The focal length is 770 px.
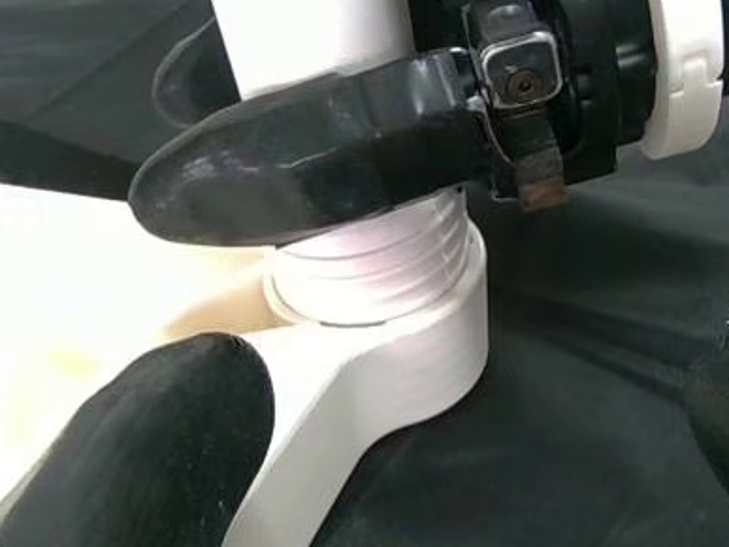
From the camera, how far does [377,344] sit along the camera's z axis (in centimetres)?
16.5

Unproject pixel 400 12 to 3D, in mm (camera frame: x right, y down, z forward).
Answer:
(6, -44, 131)

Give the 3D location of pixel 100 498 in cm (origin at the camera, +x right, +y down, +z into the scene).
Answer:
(-2.2, 1.9, 6.3)

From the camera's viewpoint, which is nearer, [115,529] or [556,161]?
[115,529]

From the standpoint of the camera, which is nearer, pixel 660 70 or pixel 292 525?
pixel 660 70

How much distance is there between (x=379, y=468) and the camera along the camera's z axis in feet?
0.61

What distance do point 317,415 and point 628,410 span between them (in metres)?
0.08

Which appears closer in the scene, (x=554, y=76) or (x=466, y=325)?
(x=554, y=76)

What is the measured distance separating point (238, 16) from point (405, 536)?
11.3 centimetres

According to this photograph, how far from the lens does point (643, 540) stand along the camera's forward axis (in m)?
0.16

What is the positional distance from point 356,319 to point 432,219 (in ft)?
0.09

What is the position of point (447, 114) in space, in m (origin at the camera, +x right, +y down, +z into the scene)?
(0.013, -0.025, 0.121)

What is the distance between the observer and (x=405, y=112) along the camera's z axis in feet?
0.40

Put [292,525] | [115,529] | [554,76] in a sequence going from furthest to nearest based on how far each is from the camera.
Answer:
[292,525] → [554,76] → [115,529]

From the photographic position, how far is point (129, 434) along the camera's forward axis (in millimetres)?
70

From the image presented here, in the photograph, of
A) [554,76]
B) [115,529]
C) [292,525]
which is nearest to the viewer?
[115,529]

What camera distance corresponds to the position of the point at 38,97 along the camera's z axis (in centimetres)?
38.7

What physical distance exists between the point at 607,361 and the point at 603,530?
0.05m

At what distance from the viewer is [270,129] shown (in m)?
0.12

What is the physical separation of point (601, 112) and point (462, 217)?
1.96 inches

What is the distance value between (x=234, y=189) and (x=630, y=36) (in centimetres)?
6.9

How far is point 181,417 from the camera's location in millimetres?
75

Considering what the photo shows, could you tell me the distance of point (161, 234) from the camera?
5.71 inches
